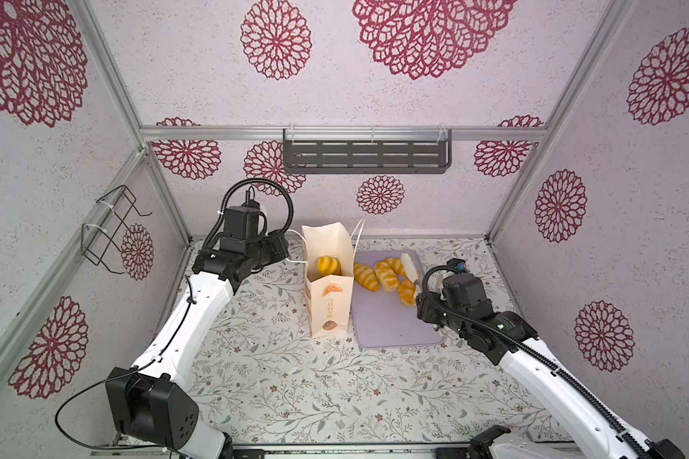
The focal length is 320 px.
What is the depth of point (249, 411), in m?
0.844
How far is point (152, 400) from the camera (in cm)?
41.1
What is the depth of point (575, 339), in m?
0.882
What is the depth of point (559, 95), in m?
0.877
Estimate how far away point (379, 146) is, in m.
0.952
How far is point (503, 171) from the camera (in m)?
1.077
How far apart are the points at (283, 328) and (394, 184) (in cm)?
61.2
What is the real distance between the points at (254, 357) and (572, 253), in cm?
93.7
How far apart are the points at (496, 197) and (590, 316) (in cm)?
50.0
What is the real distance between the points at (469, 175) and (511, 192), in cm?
16.7
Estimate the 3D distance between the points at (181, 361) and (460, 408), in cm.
72.1
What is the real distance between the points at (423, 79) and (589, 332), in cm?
79.0
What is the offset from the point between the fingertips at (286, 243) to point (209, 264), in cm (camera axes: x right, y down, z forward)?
-10.0, 5.5, -25.9
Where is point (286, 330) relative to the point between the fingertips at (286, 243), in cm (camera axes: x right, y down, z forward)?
-2.3, 25.2, 18.3
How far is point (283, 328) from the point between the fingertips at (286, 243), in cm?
31.4
